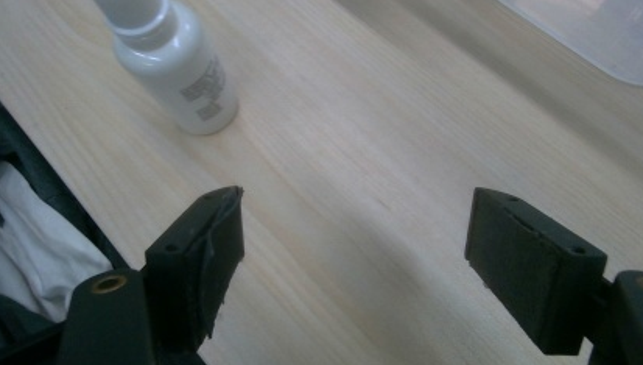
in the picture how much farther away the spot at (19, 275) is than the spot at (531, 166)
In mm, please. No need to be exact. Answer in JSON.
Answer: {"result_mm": 69}
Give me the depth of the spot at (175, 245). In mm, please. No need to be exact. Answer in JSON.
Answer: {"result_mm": 66}
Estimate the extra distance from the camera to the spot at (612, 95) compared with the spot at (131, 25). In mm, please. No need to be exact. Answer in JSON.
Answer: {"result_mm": 57}
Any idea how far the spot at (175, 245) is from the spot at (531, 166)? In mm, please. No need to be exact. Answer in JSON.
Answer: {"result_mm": 148}
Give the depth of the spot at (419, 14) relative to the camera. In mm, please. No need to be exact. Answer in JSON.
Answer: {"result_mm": 172}
